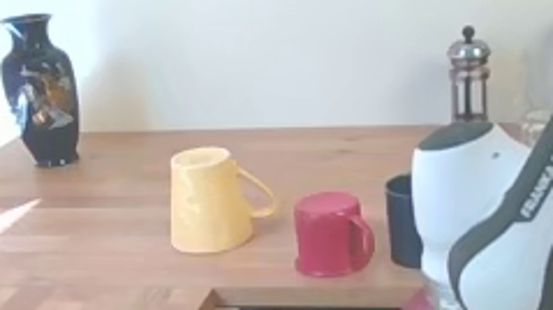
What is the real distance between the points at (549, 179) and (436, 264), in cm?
20.2
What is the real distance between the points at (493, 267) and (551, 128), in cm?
11.4
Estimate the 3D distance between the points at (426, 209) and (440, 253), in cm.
4.3
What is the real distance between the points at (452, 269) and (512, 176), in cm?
10.6
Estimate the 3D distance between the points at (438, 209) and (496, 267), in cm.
12.0
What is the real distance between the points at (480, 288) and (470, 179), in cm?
11.8
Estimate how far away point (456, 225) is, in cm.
79.2
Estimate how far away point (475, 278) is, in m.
0.698
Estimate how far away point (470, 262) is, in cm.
70.0
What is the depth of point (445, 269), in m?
0.821
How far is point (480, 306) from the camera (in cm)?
70.2
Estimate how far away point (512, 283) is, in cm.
68.3
